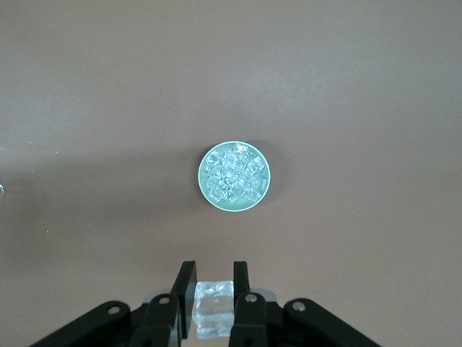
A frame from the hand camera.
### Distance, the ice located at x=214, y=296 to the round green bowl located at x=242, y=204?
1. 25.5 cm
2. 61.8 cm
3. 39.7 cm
3

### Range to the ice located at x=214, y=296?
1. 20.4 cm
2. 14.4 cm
2

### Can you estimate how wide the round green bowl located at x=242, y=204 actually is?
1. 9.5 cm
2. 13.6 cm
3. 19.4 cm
2

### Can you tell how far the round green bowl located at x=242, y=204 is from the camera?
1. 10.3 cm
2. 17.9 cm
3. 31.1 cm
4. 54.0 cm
4

